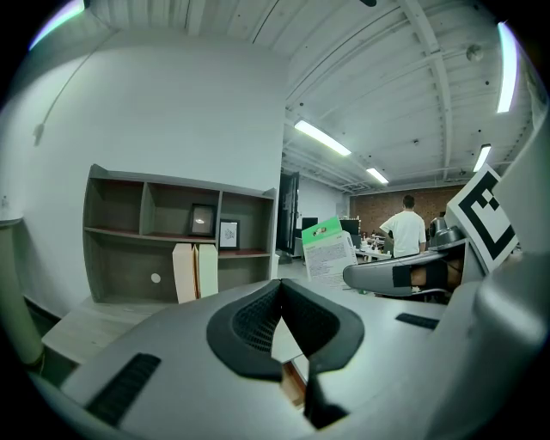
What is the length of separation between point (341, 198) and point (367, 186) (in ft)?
3.469

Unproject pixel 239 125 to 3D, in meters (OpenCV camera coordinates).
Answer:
(-0.214, -0.544, 0.641)

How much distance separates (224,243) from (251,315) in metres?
0.597

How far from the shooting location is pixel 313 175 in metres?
3.787

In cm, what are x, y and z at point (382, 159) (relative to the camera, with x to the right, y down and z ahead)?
(265.0, -149.2, 254.2)

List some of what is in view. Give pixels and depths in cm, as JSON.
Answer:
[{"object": "box", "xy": [326, 250], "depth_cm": 16.9}]

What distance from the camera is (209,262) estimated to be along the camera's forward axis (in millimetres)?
374

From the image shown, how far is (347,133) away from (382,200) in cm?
331.9

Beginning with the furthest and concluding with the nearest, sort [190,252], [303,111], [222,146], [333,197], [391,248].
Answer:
[333,197], [303,111], [391,248], [222,146], [190,252]

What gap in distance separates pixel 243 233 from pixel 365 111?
2.356m

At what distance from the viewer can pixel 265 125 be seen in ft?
2.367

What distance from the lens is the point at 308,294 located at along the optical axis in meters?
0.079

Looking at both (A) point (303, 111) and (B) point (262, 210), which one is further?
(A) point (303, 111)

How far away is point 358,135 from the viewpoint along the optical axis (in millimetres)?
1952

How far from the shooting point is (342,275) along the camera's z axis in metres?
0.148

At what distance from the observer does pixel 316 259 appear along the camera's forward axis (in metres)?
0.177

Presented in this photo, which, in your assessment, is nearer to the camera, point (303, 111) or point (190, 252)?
point (190, 252)

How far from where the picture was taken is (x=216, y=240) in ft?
1.666
